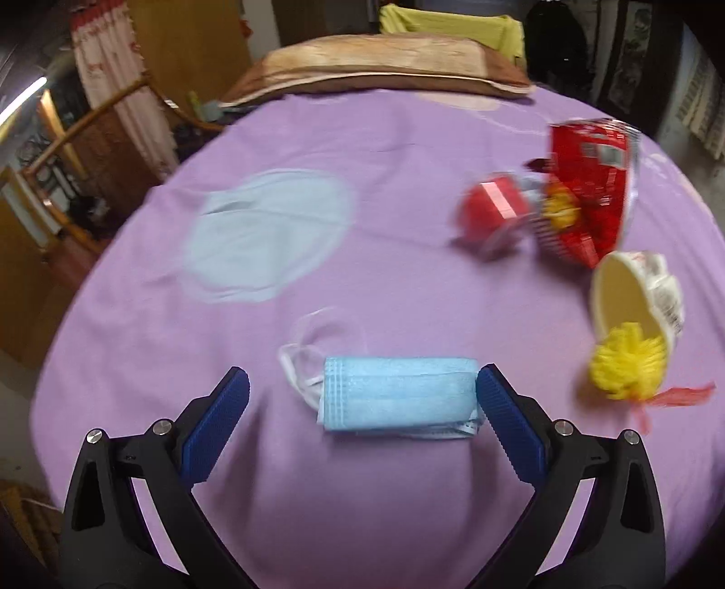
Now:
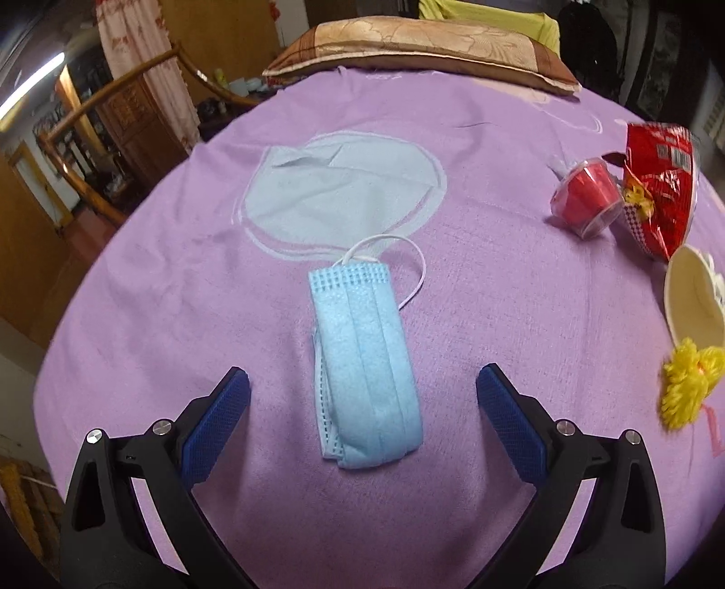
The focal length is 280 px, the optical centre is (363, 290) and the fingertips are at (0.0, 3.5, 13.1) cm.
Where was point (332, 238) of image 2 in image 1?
[245, 279]
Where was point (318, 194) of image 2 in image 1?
[241, 238]
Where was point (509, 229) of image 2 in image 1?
[403, 258]
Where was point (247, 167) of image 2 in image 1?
[190, 212]
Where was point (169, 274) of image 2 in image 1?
[129, 312]
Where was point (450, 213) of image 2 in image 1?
[348, 247]
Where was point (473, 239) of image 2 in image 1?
[364, 272]
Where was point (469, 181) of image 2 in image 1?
[374, 213]
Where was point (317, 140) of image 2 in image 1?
[249, 181]
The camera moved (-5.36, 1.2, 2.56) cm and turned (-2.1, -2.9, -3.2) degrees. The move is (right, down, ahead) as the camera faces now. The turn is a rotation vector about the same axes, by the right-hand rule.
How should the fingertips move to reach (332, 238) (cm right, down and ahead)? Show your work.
Match in image 1: (245, 279)
Lens distortion: too large to triangulate
Depth ≈ 15.9 cm
Right of the camera = (x - centre x) × depth / focal length = (332 - 363) × 15.9 / 280 = -1.8 cm
Down from the camera = (y - centre y) × depth / focal length = (238 - 290) × 15.9 / 280 = -3.0 cm
From the fingertips = (right, down, depth) - fingertips = (-1.8, -3.0, 15.9) - (0.0, 3.5, 13.1) = (-1.8, -6.5, 2.8) cm
If I closed now, would that point be between the fingertips? no
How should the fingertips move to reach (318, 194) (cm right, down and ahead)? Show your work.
Match in image 1: (241, 238)
Lens distortion: too large to triangulate
Depth ≈ 18.0 cm
Right of the camera ≈ -3.0 cm
Down from the camera ≈ -6.5 cm
From the fingertips = (right, down, depth) - fingertips = (-3.0, -6.5, 18.0) - (0.0, 3.5, 13.1) = (-3.0, -10.0, 4.9) cm
If I closed now, would that point be between the fingertips? no
